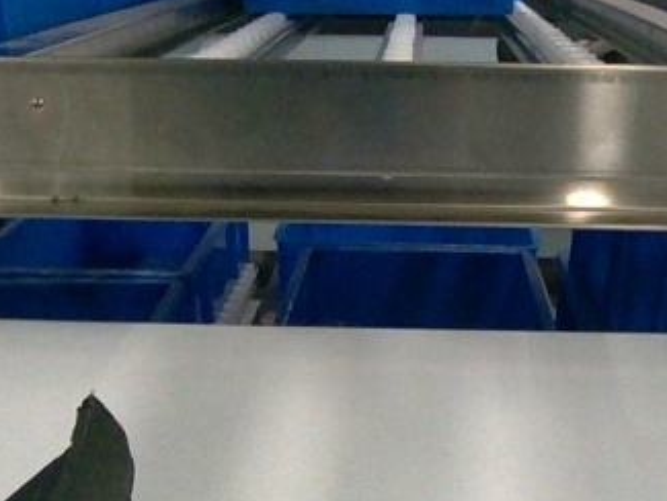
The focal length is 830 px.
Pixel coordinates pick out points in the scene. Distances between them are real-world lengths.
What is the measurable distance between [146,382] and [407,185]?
0.202m

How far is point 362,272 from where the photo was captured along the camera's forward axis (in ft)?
4.154

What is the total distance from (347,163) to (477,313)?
0.809 metres

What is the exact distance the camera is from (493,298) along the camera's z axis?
4.128ft

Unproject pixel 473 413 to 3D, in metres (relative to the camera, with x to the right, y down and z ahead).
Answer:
(0.082, 0.096, 0.483)

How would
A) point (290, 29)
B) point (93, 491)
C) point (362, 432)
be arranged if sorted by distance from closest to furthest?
point (93, 491) → point (362, 432) → point (290, 29)

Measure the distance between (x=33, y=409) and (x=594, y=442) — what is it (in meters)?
0.329

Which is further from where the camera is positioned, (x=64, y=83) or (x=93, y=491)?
(x=64, y=83)

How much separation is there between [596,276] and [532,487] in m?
0.582

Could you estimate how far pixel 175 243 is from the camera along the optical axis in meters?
1.666

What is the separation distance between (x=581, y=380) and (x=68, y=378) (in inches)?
12.62

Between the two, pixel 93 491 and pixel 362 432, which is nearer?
pixel 93 491

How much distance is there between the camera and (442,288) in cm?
126.4

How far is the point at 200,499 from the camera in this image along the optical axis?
433 mm

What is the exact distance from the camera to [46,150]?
51.3 centimetres

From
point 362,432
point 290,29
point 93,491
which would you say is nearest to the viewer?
point 93,491

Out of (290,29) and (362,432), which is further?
(290,29)

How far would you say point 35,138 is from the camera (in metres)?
0.510

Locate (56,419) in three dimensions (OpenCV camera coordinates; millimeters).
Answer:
(-160, 99, 496)

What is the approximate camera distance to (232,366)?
0.535 meters

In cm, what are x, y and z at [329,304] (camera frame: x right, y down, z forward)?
(-0.5, 8.4, 128.8)

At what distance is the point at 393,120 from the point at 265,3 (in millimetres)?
530

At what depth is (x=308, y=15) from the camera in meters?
0.980
